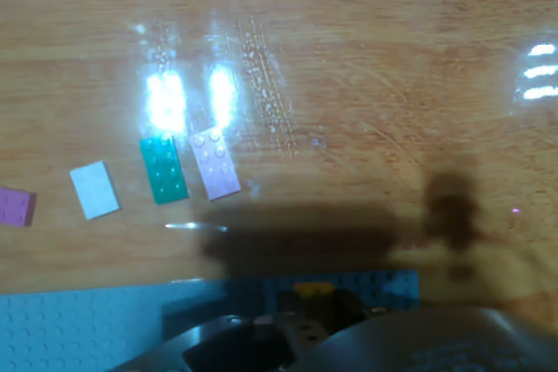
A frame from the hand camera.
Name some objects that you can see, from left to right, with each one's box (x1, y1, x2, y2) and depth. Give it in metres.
lavender lego brick: [70, 161, 119, 220], 0.241 m
teal lego brick: [140, 135, 188, 205], 0.244 m
purple lego brick: [191, 128, 241, 200], 0.244 m

